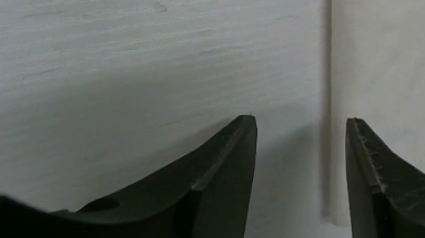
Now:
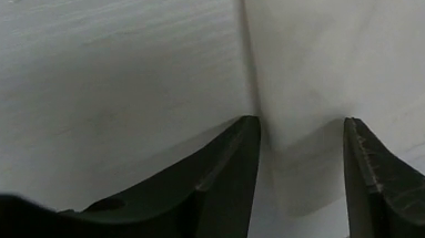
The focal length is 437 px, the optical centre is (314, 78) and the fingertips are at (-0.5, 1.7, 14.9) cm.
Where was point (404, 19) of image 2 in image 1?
out of view
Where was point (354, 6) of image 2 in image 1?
[417, 46]
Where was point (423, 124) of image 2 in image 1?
out of view
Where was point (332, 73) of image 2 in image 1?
[394, 101]
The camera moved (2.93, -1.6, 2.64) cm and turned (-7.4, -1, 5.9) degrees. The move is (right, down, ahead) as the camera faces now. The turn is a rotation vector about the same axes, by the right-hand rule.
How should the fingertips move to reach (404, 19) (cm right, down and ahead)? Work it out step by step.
Same point in image 1: out of view, so can't triangulate
Estimated depth ≈ 16.6 cm
Right of the camera = (x - centre x) × depth / focal length = (404 - 314) × 16.6 / 437 = 3.4 cm
Down from the camera = (y - centre y) × depth / focal length = (19 - 78) × 16.6 / 437 = -2.2 cm
Offset = (right, down, depth) - fingertips = (3.4, -2.2, 16.6) - (-0.5, 1.7, 14.9) = (3.9, -3.9, 1.7) cm
Between the fingers? no
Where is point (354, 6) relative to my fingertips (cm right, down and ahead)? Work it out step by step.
Same point in image 1: (417, 46)
Lens distortion: small
Corrected for the turn = (417, 46) rotated by (7.4, 1, -5.9) degrees = (420, -23)
Disparity in x = 420 - 354 = 66 px
Pixels from centre = 420 - 314 = 106 px
Depth = (focal length × move right - pixels from centre × move ahead) / disparity = (437 × 2.93 - 106 × 2.64) / 66 = (1280.41 - 279.84) / 66 = 1000.57 / 66 = 15.2 cm
Right of the camera = (x - centre x) × depth / focal length = (354 - 314) × 15.2 / 437 = 1.4 cm
Down from the camera = (y - centre y) × depth / focal length = (6 - 78) × 15.2 / 437 = -2.5 cm
Offset = (right, down, depth) - fingertips = (1.4, -2.5, 15.2) - (-0.5, 1.7, 14.9) = (1.9, -4.2, 0.3) cm
Between the fingers? no
